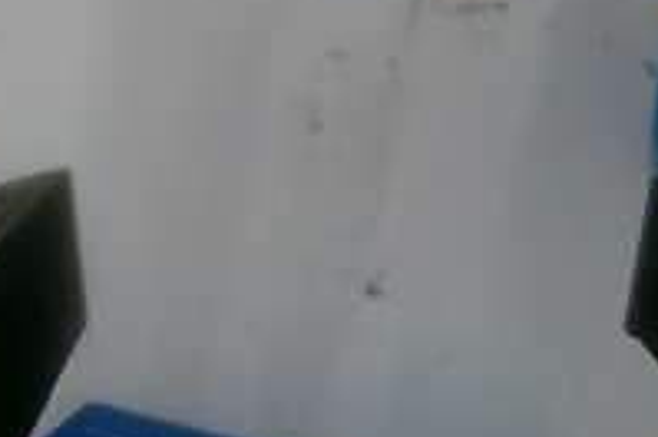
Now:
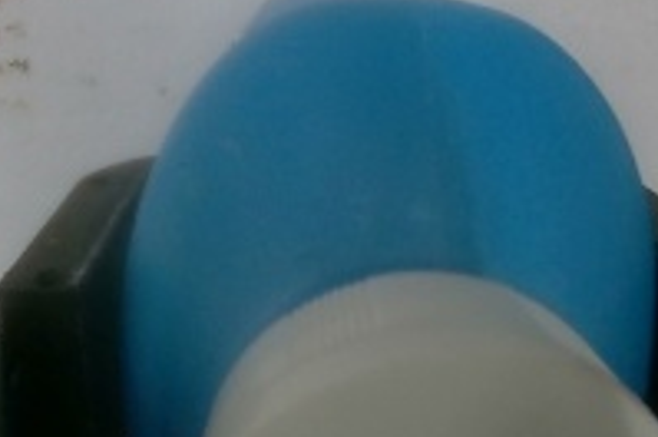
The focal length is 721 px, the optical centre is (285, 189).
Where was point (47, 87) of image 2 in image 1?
[517, 25]
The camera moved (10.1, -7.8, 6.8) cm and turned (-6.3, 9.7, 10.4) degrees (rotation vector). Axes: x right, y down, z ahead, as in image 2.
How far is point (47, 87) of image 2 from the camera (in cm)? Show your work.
Same point in image 1: (517, 25)
Lens distortion: small
Corrected for the turn = (517, 25) rotated by (6.3, -9.7, -10.4) degrees = (354, -82)
Parallax in x = 354 - 47 = 307 px
Pixels from centre = 354 - 285 = 69 px
Depth = (focal length × move right - pixels from centre × move ahead) / parallax = (721 × 10.1 - 69 × 6.8) / 307 = (7282.1 - 469.2) / 307 = 6812.9 / 307 = 22.2 cm
